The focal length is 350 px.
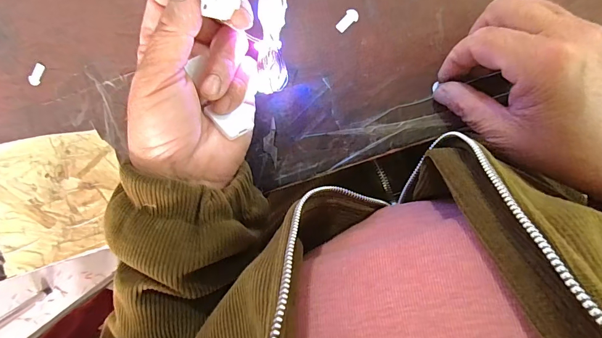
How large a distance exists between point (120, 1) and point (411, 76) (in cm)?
22.5

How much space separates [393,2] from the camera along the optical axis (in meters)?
0.246

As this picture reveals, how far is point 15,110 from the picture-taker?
0.281 metres

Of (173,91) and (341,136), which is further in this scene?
(341,136)

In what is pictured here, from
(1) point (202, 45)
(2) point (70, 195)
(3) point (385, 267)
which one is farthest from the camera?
(2) point (70, 195)

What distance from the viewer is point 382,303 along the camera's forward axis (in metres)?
0.161

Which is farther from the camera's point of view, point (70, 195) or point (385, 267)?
point (70, 195)

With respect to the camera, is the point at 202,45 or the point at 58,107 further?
the point at 58,107

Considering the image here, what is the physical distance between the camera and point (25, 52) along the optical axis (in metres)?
0.278

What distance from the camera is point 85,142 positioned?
279mm

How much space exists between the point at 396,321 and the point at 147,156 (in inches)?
5.87

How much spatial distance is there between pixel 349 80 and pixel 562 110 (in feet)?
0.422

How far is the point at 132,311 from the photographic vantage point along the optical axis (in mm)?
214

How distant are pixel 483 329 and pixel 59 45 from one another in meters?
0.335

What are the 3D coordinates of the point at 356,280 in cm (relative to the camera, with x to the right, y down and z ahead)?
(2.8, 5.6, 17.6)

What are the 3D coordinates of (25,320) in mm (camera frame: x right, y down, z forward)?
(-830, 456, 1054)

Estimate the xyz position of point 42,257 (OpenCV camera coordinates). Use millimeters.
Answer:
(-214, 73, 290)

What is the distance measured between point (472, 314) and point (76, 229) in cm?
29.3

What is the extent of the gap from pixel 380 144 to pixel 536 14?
116 millimetres

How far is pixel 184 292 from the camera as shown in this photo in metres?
0.193

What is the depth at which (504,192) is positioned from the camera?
14.0 cm

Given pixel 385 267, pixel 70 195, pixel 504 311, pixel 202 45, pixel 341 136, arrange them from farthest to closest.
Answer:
1. pixel 70 195
2. pixel 341 136
3. pixel 202 45
4. pixel 385 267
5. pixel 504 311

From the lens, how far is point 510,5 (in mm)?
196
